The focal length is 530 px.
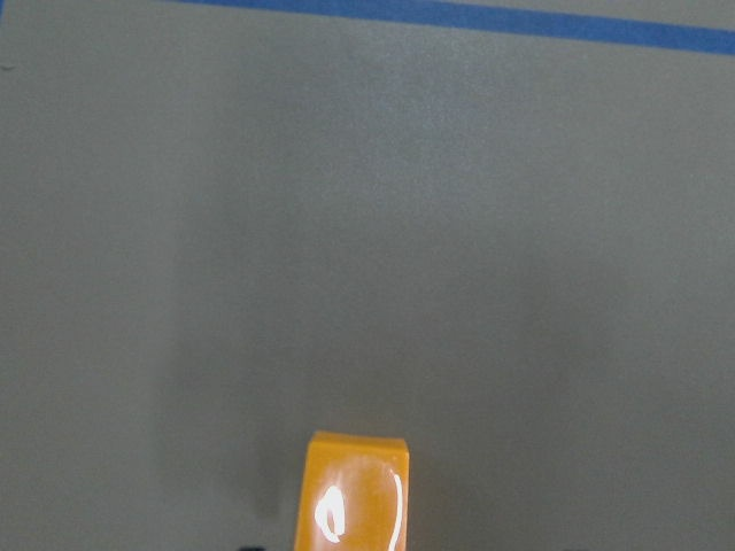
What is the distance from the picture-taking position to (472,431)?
18.2cm

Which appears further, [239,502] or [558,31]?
[558,31]

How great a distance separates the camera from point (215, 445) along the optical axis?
0.18 m

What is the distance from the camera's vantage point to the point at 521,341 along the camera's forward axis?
0.19 meters

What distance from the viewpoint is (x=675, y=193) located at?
0.633 ft

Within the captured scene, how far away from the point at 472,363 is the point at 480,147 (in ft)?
0.26

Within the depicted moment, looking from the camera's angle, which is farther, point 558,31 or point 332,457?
point 558,31

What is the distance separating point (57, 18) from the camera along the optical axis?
201 mm

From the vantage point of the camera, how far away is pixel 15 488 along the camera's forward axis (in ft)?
0.59

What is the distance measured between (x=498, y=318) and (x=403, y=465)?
2.41 inches

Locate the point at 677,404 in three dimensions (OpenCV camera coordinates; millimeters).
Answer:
(107, 45, 184)

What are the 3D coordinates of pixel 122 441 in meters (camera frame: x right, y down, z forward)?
(-0.085, 0.058, 0.182)

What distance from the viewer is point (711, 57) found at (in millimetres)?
200

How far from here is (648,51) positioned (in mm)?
200

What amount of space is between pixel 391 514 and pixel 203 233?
11.3 centimetres

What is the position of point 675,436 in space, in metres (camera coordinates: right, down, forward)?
(0.106, 0.056, 0.182)

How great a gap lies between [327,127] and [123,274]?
0.297ft

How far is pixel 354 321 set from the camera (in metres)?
0.19

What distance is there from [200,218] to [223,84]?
0.05m

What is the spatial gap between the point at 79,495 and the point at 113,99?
141 mm
